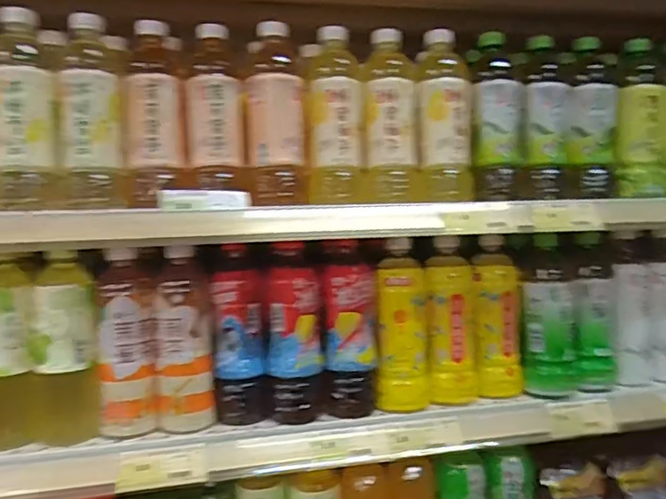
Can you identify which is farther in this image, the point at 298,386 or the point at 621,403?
the point at 621,403

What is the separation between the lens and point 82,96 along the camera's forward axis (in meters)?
0.577

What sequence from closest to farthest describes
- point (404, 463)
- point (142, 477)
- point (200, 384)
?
point (142, 477), point (200, 384), point (404, 463)

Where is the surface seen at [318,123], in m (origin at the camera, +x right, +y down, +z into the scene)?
(-0.017, -0.145, 0.649)

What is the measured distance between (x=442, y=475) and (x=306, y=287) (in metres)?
0.308

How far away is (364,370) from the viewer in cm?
65.6

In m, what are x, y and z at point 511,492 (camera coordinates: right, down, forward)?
(0.227, 0.309, 0.716)

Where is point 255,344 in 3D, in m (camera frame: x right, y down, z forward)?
(-0.089, 0.109, 0.646)

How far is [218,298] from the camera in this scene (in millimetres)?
645

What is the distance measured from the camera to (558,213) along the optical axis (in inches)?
24.95

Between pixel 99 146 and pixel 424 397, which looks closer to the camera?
pixel 99 146

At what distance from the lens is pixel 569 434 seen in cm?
66.8

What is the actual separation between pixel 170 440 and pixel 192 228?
0.236m

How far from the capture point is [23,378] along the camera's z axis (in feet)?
1.951

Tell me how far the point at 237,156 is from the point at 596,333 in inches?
20.18

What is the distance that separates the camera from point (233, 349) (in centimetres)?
64.4

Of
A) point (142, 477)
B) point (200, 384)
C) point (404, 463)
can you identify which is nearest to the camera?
point (142, 477)

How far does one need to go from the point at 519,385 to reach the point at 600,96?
384mm

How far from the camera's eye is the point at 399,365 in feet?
2.176

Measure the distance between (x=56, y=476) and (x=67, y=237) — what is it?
0.258 metres

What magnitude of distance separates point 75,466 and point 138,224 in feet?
0.890

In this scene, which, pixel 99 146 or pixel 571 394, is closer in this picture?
pixel 99 146

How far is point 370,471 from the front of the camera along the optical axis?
70.6cm
